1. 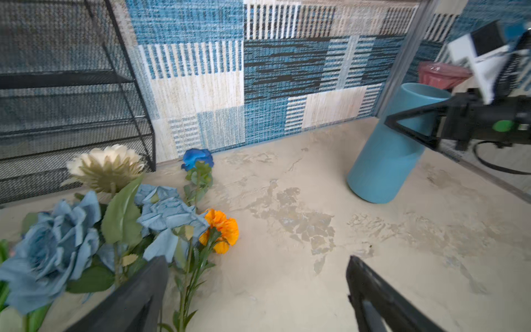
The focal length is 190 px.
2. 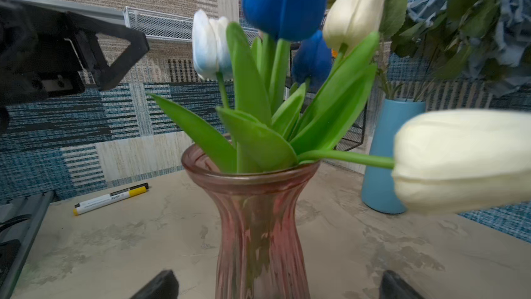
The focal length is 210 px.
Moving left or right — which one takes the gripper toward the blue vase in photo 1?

right

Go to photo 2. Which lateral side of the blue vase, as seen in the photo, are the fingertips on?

left

